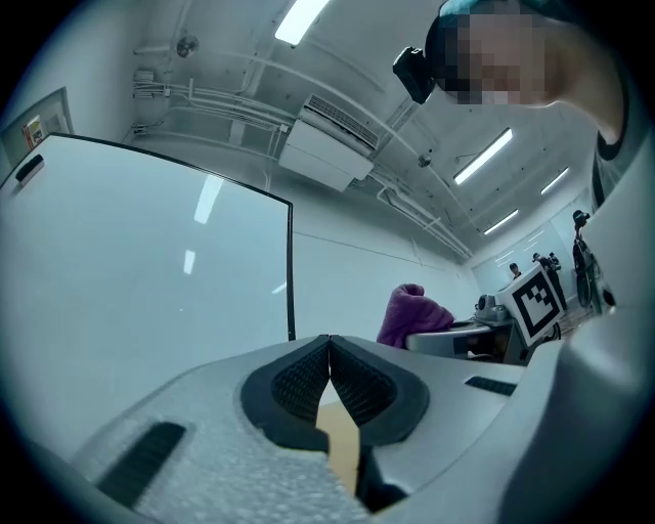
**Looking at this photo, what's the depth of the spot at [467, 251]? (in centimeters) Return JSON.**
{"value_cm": 364.8}

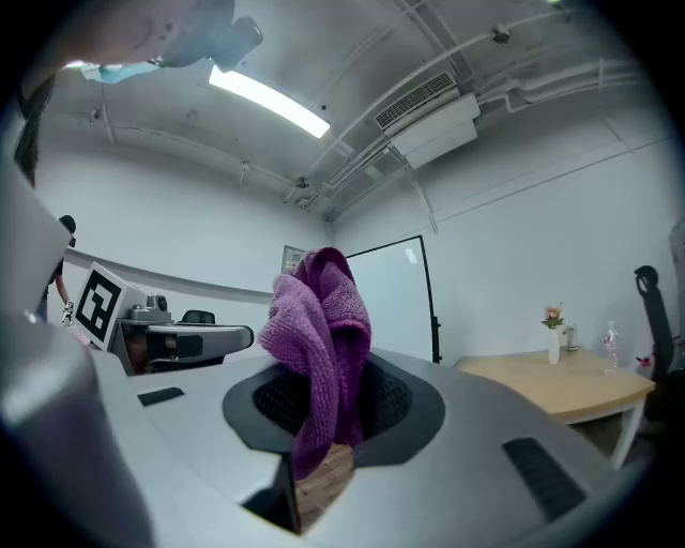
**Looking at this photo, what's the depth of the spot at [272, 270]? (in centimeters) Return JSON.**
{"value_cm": 220.6}

